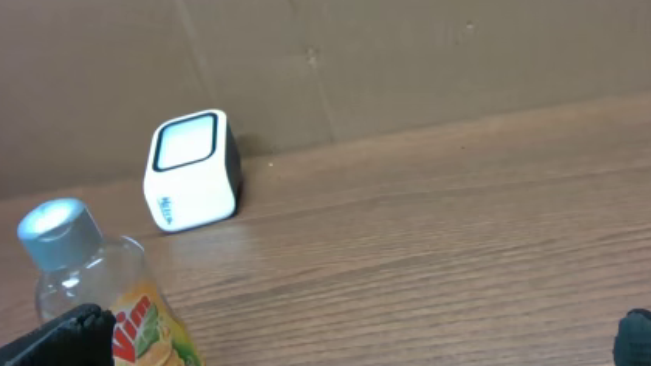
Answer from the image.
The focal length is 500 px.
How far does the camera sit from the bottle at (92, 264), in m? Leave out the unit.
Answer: 0.26
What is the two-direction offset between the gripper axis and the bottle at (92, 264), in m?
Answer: 0.15 left, then 0.09 down
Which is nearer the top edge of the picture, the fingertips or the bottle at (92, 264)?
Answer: the bottle at (92, 264)
